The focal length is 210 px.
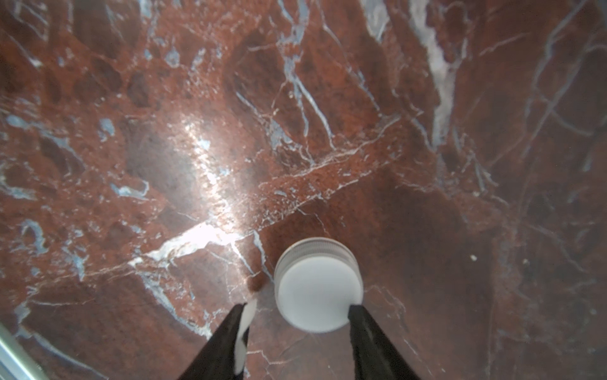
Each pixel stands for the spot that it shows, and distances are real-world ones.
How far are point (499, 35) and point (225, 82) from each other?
0.101m

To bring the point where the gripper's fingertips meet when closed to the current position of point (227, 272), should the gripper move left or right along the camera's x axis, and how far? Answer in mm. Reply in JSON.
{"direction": "left", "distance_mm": 34}

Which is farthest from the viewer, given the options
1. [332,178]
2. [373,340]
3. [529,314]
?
[529,314]

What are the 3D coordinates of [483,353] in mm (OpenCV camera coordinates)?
(105, 85, 120)

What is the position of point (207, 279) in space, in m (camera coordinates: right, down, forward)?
(-0.043, 0.040, 0.105)

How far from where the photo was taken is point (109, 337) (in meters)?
0.114

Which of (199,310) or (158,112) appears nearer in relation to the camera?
(158,112)

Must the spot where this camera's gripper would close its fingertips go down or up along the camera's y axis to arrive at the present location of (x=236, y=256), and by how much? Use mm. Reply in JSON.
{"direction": "up", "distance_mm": 22}

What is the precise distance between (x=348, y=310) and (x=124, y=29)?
0.434 feet

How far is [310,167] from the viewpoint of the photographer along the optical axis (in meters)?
0.090

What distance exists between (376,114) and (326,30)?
3.4 cm

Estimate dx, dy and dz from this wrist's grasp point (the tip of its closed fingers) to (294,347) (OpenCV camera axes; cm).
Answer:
(-0.2, 2.9, 2.2)

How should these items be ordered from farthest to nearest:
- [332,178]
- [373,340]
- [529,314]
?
[529,314], [332,178], [373,340]

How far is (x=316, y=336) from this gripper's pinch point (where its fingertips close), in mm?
31

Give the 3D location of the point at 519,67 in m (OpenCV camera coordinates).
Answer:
(0.084, -0.043, 0.080)

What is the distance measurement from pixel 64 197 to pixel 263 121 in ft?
0.304

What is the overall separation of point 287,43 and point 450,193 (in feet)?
0.290

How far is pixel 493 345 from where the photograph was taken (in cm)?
11.8

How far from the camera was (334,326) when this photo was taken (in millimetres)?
94

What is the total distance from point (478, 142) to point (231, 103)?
0.101m

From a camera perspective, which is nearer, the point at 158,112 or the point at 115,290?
the point at 158,112

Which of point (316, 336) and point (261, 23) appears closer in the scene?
point (261, 23)

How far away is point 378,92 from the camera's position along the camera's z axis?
8.2cm

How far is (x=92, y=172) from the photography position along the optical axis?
0.090 m

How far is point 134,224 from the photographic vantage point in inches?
3.79

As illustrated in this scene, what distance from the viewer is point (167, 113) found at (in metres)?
0.083

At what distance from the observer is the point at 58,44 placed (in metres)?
0.077
